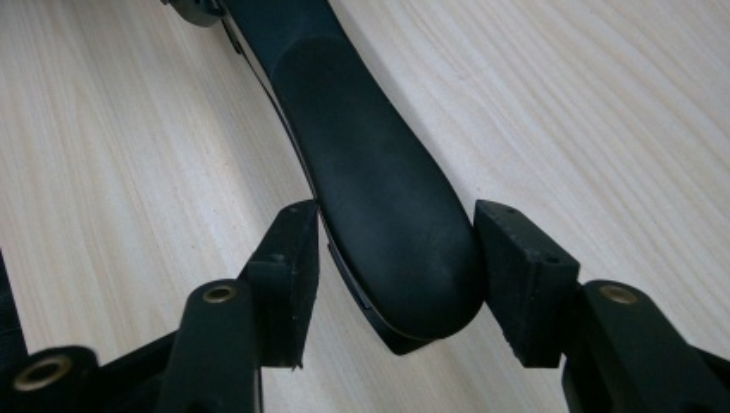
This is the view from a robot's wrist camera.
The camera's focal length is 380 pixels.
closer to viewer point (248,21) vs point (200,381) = Point (200,381)
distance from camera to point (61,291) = 19.7 cm
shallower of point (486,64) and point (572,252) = Point (572,252)
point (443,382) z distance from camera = 17.2 cm
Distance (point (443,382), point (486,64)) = 17.0 cm
